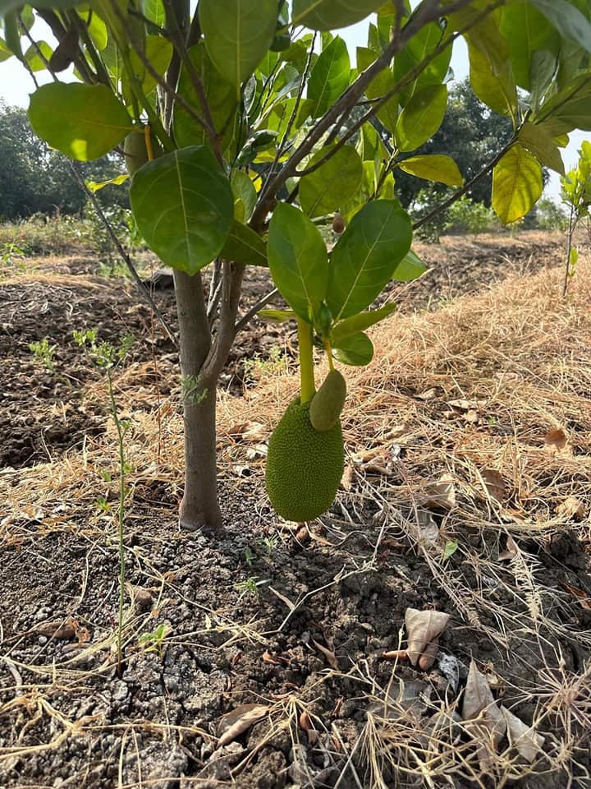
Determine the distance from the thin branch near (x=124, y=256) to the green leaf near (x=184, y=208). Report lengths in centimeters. 48.8
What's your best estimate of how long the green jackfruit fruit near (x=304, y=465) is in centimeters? 16.8
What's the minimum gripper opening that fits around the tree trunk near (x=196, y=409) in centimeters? 5.5
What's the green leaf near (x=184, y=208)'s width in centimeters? 11.1
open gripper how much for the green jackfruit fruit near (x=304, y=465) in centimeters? 10.5
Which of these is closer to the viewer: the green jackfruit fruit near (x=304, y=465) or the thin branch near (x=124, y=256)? green jackfruit fruit
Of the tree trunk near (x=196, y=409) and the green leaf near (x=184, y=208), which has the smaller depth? green leaf
